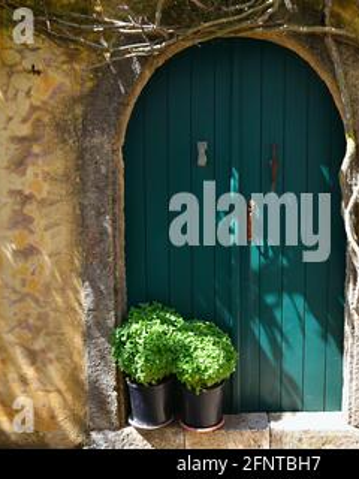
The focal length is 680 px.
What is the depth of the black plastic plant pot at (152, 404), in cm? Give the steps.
Endpoints: (149, 384), (149, 429)
True size ≈ 24.8 cm
Apparent size = 429 − 384 = 45 px
Depth = focal length × true size / apparent size = 680 × 24.8 / 45 = 374.8 cm
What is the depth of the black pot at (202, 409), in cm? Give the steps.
Endpoints: (203, 388), (203, 430)
True size ≈ 23.2 cm
Apparent size = 430 − 388 = 42 px
Depth = focal length × true size / apparent size = 680 × 23.2 / 42 = 375.6 cm
